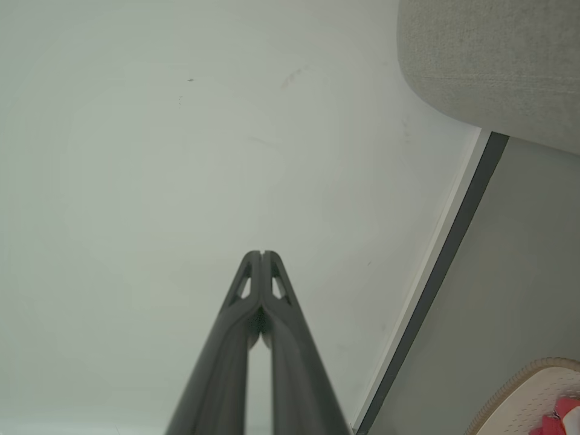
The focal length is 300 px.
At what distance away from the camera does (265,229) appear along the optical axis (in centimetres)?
61.5

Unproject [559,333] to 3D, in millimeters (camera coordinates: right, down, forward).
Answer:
(427, 182, 464)

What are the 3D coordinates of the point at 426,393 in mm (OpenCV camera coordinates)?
(348, 448, 732)

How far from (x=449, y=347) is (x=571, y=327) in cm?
27.9

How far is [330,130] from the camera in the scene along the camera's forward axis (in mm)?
548

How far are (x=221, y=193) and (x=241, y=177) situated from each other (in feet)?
0.168

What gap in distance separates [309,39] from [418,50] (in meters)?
0.224

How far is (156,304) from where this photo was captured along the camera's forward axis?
25.94 inches

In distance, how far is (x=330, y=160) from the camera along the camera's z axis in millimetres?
572

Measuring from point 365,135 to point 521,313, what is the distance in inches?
16.82

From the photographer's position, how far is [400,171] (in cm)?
59.8

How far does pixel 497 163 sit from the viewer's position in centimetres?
61.4

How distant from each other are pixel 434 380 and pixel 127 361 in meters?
0.795

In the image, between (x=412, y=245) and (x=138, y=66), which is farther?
(x=412, y=245)

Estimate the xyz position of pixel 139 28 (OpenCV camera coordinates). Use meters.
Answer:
(-0.230, -0.290, 0.445)

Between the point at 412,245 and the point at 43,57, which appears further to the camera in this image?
the point at 412,245

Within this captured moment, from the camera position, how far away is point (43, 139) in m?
0.481

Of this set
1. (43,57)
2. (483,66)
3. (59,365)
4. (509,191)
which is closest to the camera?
(483,66)

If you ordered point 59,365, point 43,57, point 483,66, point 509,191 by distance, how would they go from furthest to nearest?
point 59,365
point 509,191
point 43,57
point 483,66

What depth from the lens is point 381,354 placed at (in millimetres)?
819

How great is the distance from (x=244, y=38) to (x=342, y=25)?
0.155 metres

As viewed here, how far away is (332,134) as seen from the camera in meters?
0.552

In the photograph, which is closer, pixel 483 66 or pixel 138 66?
pixel 483 66
